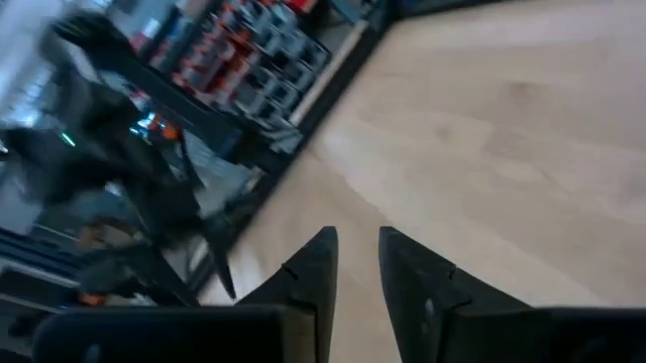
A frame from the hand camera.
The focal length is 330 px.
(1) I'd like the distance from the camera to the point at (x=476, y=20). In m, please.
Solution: Estimated at 0.43 metres.
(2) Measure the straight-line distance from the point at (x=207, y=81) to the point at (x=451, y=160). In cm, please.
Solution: About 206 centimetres, straight-line.
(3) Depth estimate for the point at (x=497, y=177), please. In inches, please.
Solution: Its depth is about 11 inches.
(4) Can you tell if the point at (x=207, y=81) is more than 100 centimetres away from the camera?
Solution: Yes.
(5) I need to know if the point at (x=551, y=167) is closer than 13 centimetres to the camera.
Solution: No.
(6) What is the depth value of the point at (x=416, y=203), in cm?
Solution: Its depth is about 35 centimetres.
